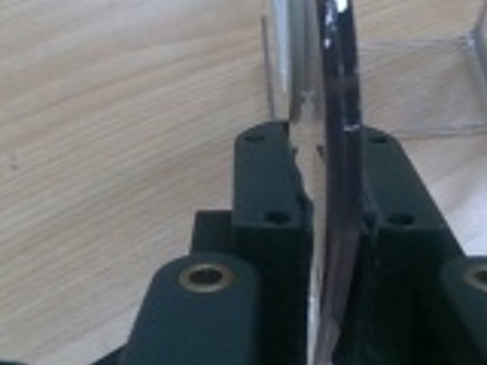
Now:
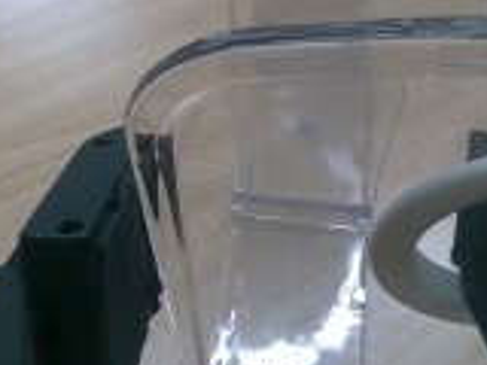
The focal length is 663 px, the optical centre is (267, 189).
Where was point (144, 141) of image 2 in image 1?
moved
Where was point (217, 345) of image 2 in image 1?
hidden
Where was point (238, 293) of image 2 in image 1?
hidden
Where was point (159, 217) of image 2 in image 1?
moved
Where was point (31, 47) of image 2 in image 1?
out of view
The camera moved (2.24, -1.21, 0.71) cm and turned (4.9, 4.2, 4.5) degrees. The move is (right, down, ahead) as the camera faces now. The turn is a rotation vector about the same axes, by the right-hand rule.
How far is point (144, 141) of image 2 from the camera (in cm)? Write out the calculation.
In image 1: it moved, so can't triangulate
Depth ≈ 9.3 cm
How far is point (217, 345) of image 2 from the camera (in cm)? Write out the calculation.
In image 1: hidden, so can't triangulate
Depth ≈ 19.7 cm
